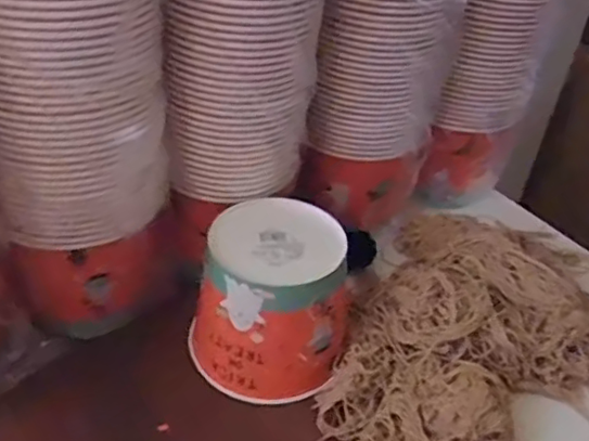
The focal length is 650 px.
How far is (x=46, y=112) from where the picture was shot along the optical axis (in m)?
0.483

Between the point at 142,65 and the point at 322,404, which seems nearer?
the point at 142,65

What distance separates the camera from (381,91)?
69.3 cm

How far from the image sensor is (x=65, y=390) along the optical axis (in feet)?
2.059

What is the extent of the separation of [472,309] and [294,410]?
19.9 centimetres

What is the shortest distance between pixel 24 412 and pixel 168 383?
0.427 ft

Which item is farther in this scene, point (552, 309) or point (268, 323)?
point (552, 309)

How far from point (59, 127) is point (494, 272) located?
0.455 meters

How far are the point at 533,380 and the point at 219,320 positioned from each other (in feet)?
1.030

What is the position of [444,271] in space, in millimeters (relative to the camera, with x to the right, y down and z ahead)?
(154, 52, 682)

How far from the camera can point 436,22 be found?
2.164 feet

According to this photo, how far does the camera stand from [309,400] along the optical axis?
2.074 ft

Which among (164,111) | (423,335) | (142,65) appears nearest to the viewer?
(142,65)

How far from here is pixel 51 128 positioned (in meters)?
0.494

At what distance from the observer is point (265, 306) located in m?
0.580

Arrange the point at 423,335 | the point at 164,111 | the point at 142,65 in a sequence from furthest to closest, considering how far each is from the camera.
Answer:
1. the point at 423,335
2. the point at 164,111
3. the point at 142,65

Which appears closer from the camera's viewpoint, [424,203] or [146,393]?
[146,393]

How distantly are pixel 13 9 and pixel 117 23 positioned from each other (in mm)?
72

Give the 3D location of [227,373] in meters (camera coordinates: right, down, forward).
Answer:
(-0.064, 0.144, 0.634)

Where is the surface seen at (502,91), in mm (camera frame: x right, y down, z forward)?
(258, -160, 800)

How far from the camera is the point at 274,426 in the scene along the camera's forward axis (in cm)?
61.4

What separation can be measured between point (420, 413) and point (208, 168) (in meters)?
0.301

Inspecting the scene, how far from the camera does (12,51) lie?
0.452m
